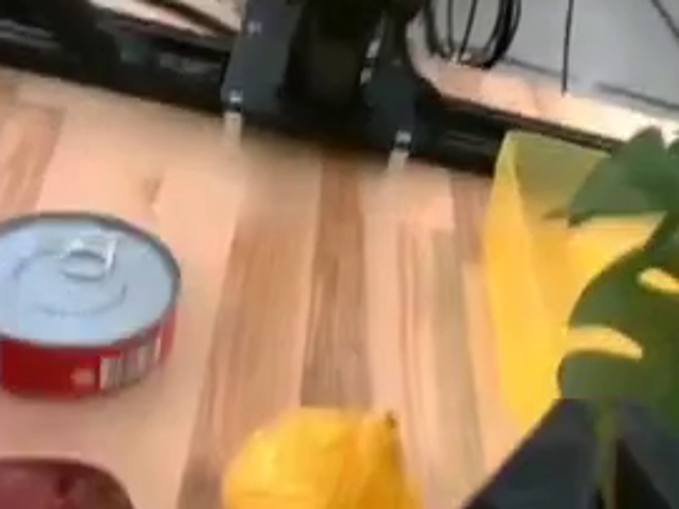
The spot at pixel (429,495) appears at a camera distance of 14.1 inches.
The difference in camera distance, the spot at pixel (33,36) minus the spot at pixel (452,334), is 4.3 inches.
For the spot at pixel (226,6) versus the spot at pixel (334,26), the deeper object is the spot at pixel (226,6).
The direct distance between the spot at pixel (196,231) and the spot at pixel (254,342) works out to 3.4 inches.
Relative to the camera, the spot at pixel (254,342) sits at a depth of 16.1 inches.
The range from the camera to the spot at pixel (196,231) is 18.4 inches.
